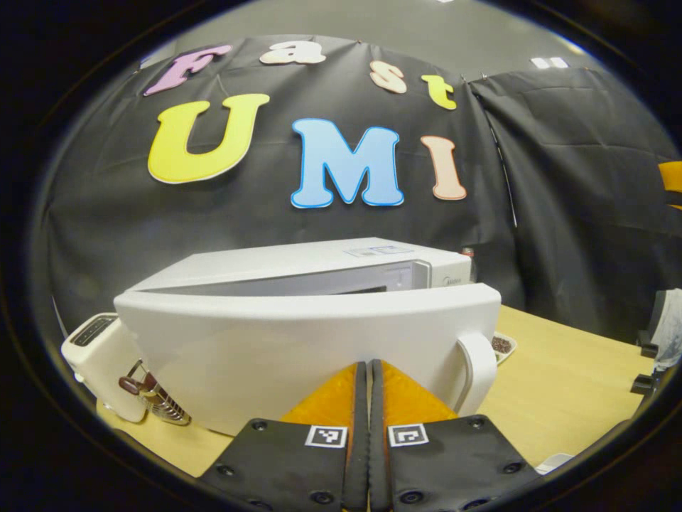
Prompt: ok so the point at [354, 178] and the point at [522, 146], which one is further away from the camera in this shot
Response: the point at [522, 146]

Prompt: What is the true 3D distance from the point at [522, 146] to the point at [291, 372]? Round it. Don't use digits.
Response: fifty-two inches

Prompt: the depth at the point at [291, 372]? Round it. Don't use digits.
Response: five inches

Prompt: What is the true 3D distance from the point at [354, 178] to the point at [543, 178]? Round it. Don't use digits.
Response: thirty-eight inches

